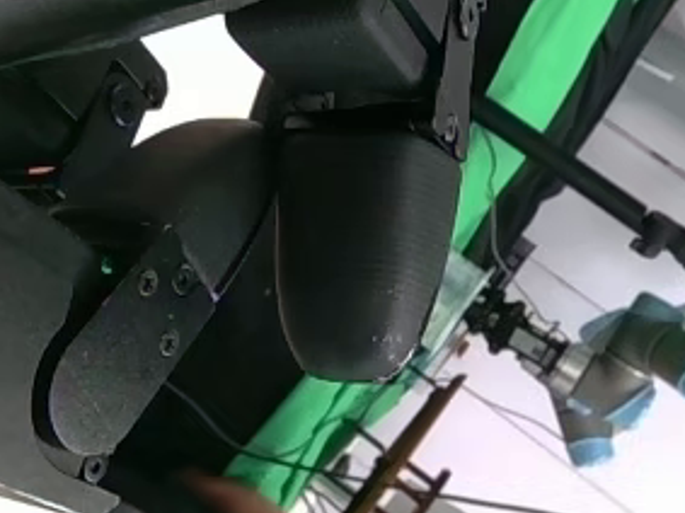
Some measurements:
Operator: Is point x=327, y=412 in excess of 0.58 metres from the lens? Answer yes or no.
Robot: yes
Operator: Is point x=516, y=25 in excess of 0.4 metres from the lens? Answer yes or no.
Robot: yes
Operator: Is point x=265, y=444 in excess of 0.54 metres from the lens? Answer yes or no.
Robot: yes
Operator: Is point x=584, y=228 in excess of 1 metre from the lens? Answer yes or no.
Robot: yes
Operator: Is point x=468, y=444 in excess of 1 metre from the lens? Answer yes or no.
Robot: yes
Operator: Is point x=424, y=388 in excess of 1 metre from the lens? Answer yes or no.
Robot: yes
